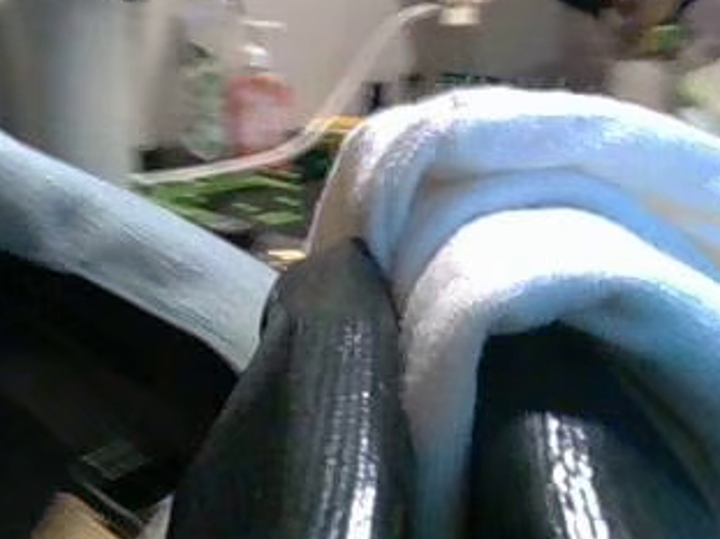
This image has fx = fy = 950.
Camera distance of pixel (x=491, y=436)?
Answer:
65 mm
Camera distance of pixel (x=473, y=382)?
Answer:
68 mm
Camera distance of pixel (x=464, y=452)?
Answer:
67 mm
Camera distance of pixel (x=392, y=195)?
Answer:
84 mm
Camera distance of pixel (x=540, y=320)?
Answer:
70 mm
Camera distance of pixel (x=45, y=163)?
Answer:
320 mm
